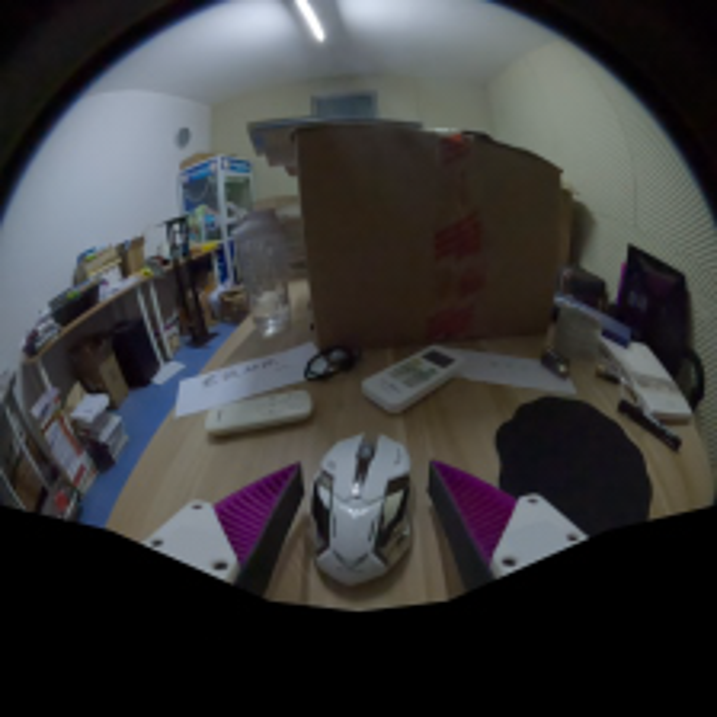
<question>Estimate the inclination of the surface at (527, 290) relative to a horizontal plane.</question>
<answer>89°</answer>
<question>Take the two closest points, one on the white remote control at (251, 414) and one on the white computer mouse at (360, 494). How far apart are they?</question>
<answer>0.075m</answer>
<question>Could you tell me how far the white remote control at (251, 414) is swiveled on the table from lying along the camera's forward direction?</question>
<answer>76°</answer>
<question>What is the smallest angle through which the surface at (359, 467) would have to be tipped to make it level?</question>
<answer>8°</answer>
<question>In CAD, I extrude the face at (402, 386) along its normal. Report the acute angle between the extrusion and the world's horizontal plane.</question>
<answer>88°</answer>
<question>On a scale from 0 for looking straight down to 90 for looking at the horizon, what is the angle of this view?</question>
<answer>60°</answer>
